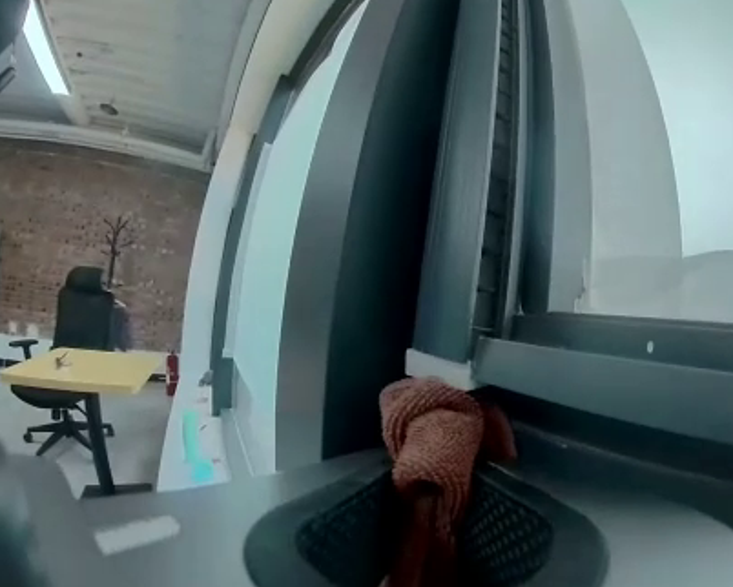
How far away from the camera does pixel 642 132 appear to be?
9.4cm

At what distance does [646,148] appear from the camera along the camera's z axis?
3.64 inches

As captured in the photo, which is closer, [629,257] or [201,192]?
[629,257]

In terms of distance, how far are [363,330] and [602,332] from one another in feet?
0.273

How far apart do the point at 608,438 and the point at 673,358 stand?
0.030 m

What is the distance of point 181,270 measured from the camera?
310.6 cm

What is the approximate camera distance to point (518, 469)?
72 mm

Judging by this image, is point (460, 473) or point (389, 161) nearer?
point (460, 473)

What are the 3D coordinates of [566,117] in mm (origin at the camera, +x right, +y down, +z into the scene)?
(95, -94, 104)

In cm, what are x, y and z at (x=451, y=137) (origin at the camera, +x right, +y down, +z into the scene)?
(3.2, -6.6, 10.4)

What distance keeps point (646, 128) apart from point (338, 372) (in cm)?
20.4

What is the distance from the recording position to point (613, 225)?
0.352 ft

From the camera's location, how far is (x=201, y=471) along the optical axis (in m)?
0.953

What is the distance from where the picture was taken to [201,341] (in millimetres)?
2291

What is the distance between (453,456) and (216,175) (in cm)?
298.6

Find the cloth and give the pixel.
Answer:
(434, 423)

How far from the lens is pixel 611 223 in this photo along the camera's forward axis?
4.27 inches

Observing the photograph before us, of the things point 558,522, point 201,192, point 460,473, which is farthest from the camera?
point 201,192
